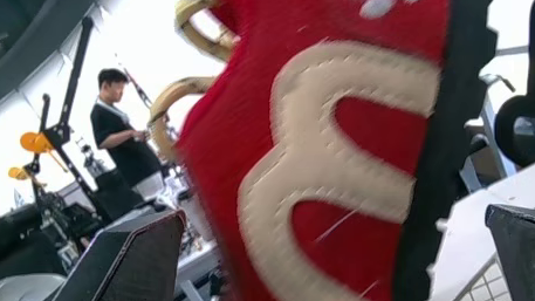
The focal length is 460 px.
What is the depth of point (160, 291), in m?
0.087
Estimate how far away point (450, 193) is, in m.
0.113
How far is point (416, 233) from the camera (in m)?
0.113
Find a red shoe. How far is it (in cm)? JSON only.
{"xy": [322, 149], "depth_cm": 10.8}
